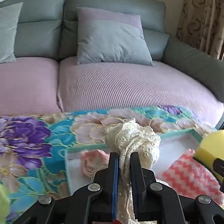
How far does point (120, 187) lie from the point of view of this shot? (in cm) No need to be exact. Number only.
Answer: 11
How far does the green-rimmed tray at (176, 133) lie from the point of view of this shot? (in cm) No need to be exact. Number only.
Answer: 32
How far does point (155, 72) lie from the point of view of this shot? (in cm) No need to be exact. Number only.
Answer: 71
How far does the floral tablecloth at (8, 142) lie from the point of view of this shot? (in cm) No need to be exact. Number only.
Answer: 26
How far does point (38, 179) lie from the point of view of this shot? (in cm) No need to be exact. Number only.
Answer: 21
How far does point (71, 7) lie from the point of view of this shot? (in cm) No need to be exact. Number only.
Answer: 80
